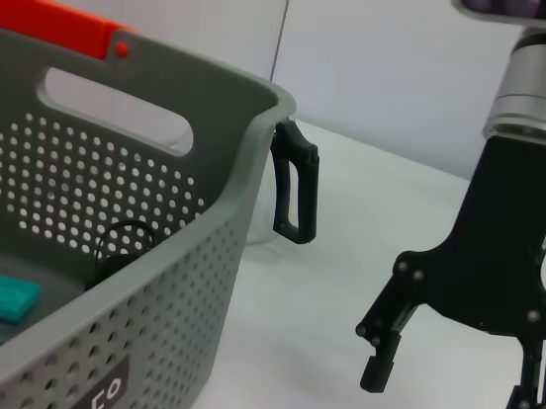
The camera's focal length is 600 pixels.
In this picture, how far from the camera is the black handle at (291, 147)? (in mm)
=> 522 mm, roughly.
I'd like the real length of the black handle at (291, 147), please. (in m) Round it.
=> About 0.11 m.
